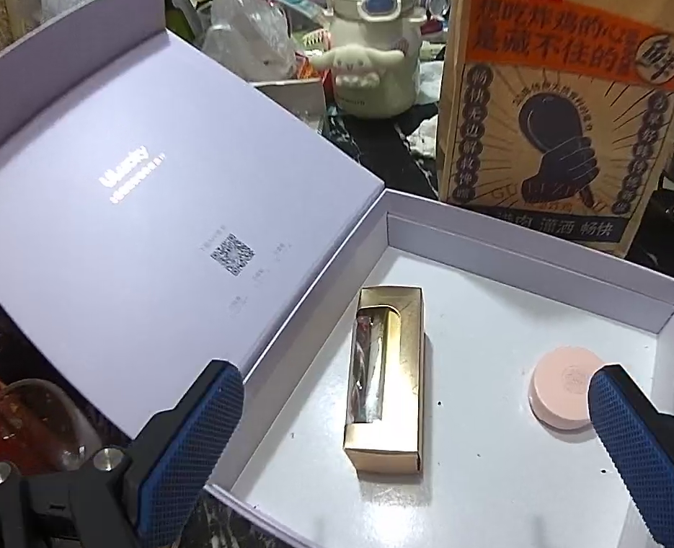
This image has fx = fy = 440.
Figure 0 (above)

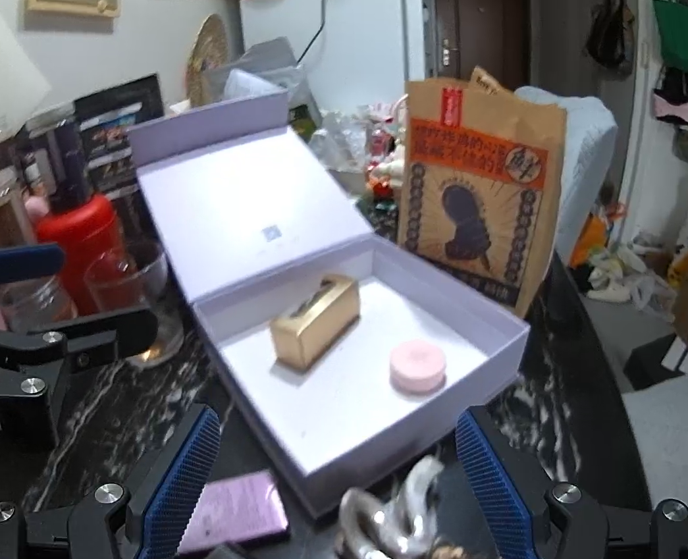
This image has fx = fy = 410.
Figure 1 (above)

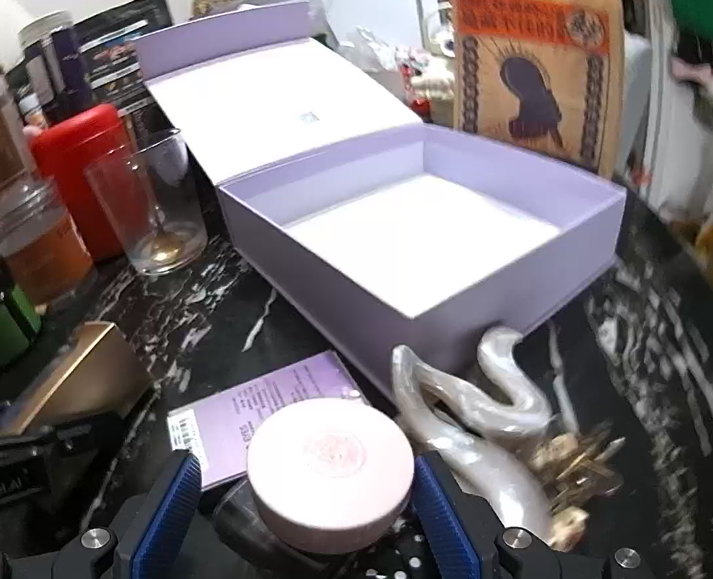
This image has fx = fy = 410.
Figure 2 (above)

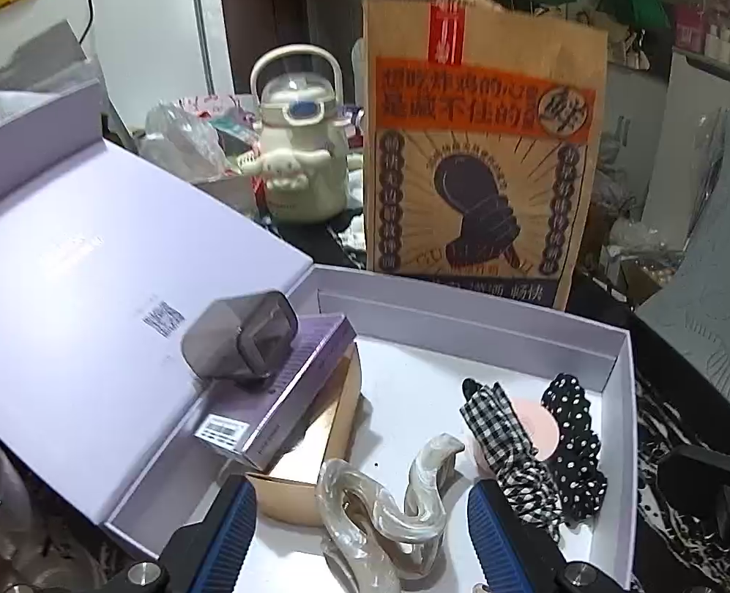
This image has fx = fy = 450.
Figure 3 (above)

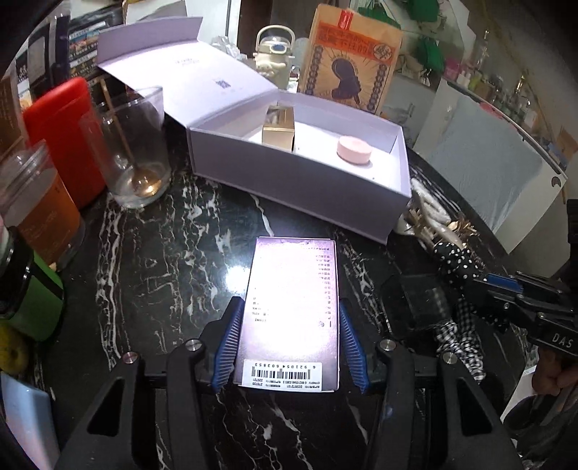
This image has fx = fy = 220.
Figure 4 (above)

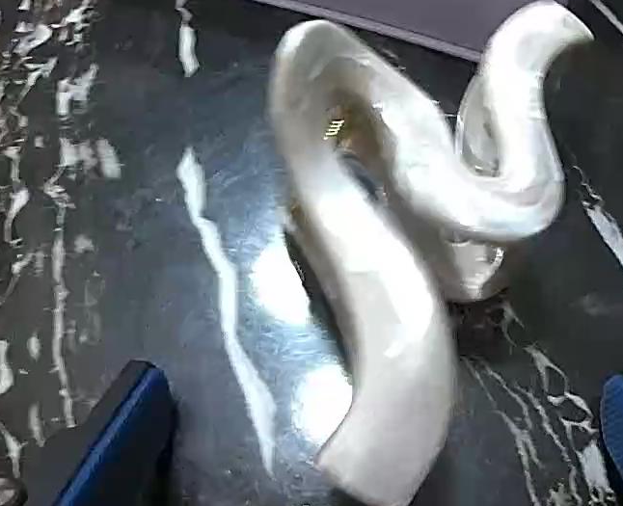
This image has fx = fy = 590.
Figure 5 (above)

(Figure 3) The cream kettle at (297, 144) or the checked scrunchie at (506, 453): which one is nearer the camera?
the checked scrunchie
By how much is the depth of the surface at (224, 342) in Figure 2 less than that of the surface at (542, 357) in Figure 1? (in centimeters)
12.4 cm
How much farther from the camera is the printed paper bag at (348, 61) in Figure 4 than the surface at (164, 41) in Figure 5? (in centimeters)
7.3 cm
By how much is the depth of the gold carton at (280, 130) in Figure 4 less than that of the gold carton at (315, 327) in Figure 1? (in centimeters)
14.0 cm
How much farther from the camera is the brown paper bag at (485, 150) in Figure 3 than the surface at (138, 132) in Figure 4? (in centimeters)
12.9 cm
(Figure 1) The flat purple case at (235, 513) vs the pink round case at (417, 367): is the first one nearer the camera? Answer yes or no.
yes
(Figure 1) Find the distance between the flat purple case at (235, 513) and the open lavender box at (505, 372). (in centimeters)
~24.0 cm
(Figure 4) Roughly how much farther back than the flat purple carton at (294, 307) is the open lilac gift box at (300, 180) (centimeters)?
~7.8 cm
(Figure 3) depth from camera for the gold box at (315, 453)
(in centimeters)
~19.9 cm
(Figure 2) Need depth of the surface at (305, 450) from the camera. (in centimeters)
~11.1 cm
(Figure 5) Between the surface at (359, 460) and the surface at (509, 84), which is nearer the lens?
the surface at (359, 460)
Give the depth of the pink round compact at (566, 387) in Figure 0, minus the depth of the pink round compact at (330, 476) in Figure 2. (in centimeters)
11.9 cm
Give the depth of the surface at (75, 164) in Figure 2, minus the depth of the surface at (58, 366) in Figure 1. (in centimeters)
20.0 cm
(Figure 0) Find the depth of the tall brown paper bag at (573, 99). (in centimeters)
~21.4 cm
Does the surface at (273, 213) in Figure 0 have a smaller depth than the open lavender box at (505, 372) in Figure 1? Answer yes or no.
yes
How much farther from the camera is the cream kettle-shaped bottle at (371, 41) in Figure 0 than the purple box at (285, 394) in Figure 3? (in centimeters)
17.0 cm
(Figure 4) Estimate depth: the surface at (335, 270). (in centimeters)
~12.4 cm
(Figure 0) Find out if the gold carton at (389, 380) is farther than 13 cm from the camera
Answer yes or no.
yes
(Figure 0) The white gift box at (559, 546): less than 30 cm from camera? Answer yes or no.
yes
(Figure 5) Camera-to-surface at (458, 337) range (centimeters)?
~12.6 cm
